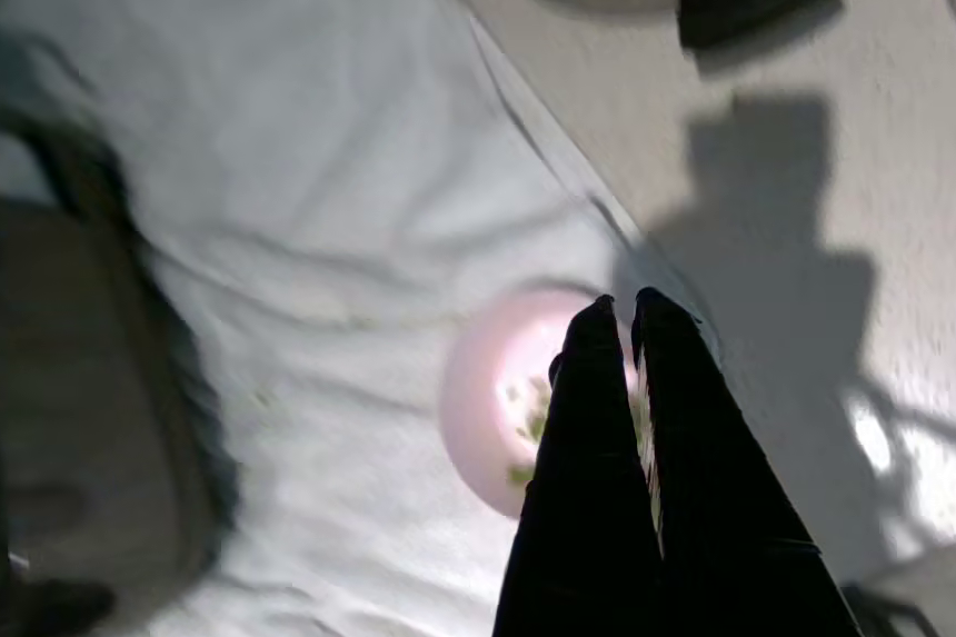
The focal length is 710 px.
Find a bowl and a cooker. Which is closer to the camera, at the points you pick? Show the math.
Bowl: at (483, 391), depth ≈ 40.4 cm
Cooker: at (33, 391), depth ≈ 34.9 cm
Comparison: 34.9 < 40.4
Answer: cooker
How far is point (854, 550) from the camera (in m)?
0.353
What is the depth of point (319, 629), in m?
0.447
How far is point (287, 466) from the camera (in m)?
0.450
